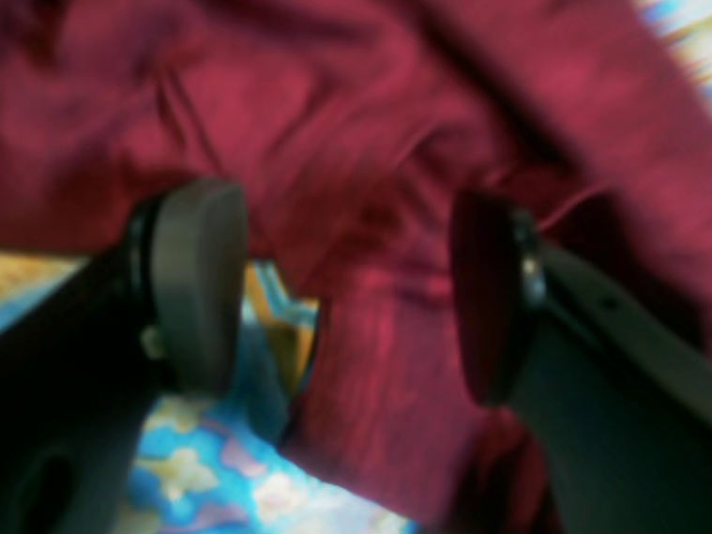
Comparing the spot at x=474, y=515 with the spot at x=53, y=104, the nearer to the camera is the spot at x=53, y=104.
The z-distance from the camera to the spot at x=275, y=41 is 0.147 metres.
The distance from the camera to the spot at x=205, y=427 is 0.138 metres.
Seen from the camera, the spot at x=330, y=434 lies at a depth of 0.146 metres.
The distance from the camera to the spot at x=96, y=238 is 0.130 metres.
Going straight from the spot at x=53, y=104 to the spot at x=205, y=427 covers 0.092 metres.
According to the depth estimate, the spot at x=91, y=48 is 0.128 metres from the camera.
